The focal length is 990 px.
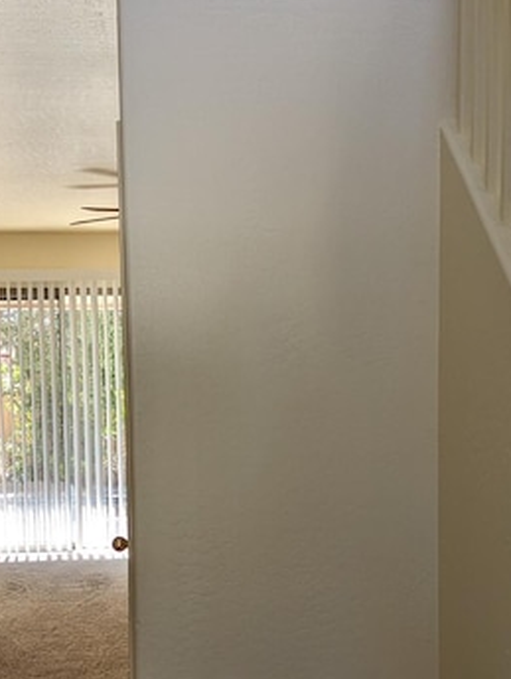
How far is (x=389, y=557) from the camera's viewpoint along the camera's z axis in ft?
7.91

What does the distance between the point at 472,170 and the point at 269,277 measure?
0.53 meters

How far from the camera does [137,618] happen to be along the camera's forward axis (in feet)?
7.71

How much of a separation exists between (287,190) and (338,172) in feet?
0.43

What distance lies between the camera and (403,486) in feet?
7.95

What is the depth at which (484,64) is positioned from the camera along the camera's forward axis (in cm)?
226

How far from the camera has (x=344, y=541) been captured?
240 cm

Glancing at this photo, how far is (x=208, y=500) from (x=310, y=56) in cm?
108

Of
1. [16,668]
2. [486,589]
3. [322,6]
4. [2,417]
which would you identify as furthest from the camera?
[2,417]

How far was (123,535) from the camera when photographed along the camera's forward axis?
23.6ft

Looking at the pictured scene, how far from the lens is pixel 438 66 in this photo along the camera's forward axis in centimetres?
248

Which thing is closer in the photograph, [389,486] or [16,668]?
[389,486]

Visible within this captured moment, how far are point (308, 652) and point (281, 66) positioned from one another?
1411 mm

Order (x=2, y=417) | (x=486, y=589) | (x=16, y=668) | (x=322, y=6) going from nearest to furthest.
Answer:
1. (x=486, y=589)
2. (x=322, y=6)
3. (x=16, y=668)
4. (x=2, y=417)

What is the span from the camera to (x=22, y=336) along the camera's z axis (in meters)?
7.25

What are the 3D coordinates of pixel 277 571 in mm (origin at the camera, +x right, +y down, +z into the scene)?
(54, 570, 2387)

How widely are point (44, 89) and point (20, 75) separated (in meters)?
0.17

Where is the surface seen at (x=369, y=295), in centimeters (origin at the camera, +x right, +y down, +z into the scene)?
(28, -10, 245)

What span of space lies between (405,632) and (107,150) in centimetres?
273

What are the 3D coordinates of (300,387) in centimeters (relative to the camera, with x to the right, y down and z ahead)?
(11, 12, 242)

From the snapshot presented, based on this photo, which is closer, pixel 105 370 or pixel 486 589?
pixel 486 589

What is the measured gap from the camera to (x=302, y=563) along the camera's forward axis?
2.39 m

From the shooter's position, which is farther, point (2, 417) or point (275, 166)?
point (2, 417)
